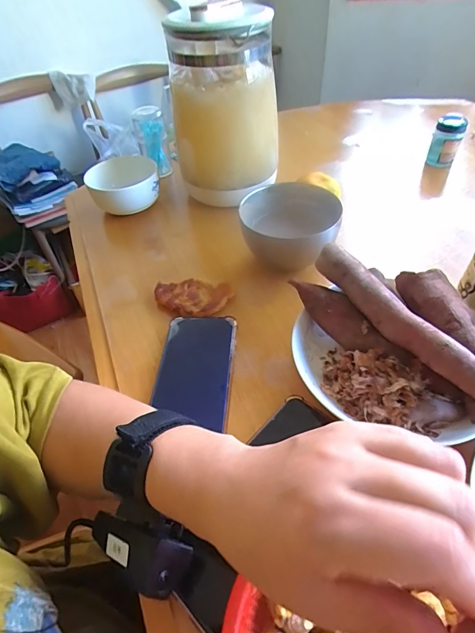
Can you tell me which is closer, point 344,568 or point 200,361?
point 344,568

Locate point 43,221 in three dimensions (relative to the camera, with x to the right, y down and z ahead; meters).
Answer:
(-0.646, -0.315, 1.229)

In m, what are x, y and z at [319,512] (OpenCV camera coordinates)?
(0.029, 0.071, 0.133)

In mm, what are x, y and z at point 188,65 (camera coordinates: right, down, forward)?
(-57, -290, 426)

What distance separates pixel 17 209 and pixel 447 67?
1.524 metres

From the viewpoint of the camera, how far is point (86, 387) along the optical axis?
1.000ft

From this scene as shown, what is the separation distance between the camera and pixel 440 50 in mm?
1258

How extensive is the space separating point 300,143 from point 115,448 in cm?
69.8

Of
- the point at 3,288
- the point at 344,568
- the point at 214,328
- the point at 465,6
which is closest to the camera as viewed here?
the point at 344,568

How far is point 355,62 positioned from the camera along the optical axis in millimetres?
1396

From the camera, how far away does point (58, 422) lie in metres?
0.268

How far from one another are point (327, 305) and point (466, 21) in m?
1.402

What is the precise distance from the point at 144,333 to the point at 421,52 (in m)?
1.490

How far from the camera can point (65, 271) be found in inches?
57.75

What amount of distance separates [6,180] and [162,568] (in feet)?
4.301

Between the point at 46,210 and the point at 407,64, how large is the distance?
1368 millimetres

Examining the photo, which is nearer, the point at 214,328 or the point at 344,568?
the point at 344,568

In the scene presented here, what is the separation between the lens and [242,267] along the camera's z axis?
1.523 feet

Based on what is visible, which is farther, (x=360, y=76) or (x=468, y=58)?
(x=360, y=76)

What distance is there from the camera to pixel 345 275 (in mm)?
335

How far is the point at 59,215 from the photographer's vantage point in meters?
1.236

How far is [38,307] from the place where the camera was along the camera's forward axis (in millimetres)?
1437

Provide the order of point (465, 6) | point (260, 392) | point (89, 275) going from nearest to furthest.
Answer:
point (260, 392) → point (89, 275) → point (465, 6)
